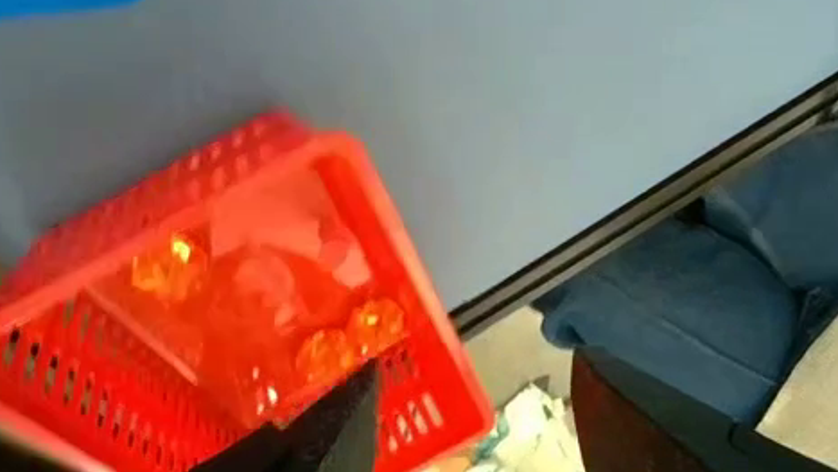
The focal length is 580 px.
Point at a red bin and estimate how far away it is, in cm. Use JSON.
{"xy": [205, 336], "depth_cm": 22.3}
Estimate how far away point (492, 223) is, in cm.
24.8
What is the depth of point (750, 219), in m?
0.591
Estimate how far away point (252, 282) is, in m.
0.214
